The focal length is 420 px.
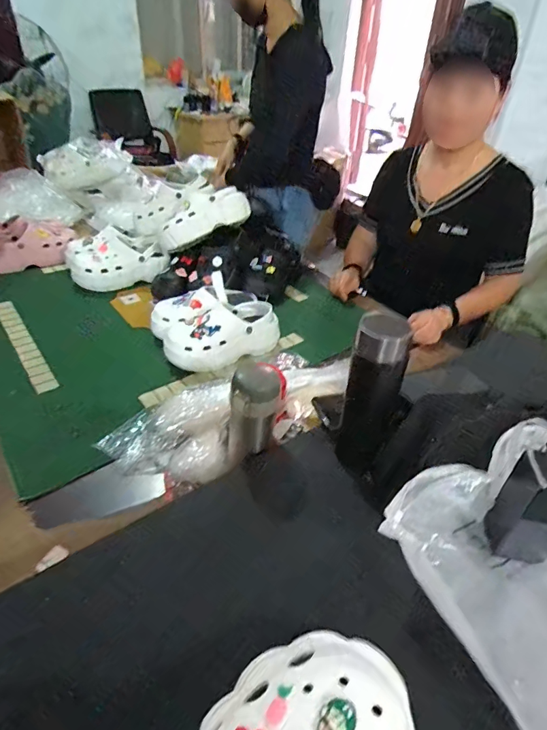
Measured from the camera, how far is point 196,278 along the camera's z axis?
1013mm

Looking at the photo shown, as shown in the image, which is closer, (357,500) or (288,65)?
(357,500)

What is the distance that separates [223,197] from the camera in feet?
3.47

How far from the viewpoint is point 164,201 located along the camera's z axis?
111.2 centimetres

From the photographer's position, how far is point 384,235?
120.1 centimetres

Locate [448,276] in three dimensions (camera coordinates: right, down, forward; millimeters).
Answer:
(460, -233, 1092)

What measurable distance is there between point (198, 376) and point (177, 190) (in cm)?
56.6

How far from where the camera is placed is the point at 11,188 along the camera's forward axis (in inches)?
48.14

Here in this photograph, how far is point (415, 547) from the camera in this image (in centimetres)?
40.9

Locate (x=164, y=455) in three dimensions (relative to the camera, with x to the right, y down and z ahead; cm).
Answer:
(-17.8, 14.9, 68.1)

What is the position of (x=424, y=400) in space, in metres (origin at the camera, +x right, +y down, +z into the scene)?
(0.196, 0.046, 0.541)

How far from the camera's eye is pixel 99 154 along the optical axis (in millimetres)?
1389

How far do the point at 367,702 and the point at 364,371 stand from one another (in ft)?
1.05

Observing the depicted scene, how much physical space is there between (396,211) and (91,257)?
0.81 metres

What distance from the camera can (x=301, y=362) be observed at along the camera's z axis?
912mm

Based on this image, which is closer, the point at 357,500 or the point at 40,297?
the point at 357,500

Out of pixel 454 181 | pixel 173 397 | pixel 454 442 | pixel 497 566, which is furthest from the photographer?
pixel 454 181

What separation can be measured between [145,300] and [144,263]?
10.6 cm

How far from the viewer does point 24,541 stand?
0.57 meters

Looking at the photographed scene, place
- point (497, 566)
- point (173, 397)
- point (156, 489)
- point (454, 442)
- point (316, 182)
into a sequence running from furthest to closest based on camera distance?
point (316, 182), point (173, 397), point (156, 489), point (454, 442), point (497, 566)

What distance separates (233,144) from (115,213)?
0.48m

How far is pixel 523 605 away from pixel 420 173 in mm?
1010

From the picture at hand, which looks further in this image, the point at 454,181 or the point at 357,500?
the point at 454,181
